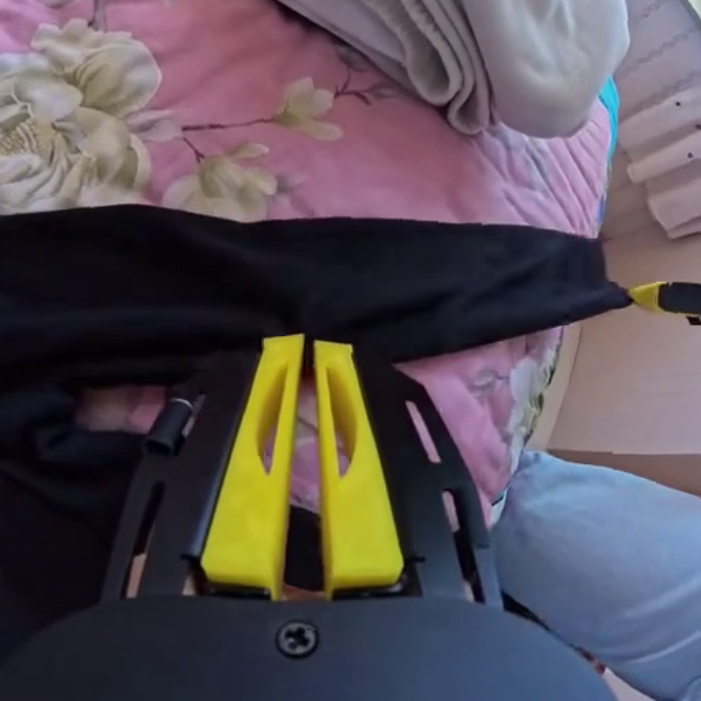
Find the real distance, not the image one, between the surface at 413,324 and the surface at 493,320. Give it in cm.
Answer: 7.6 cm
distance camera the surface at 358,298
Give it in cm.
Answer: 25.2 cm
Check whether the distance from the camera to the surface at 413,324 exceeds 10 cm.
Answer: yep
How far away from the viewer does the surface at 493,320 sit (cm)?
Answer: 30.0 cm
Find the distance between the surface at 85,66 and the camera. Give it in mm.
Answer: 189 mm
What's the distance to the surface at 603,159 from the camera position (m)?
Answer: 0.529 m
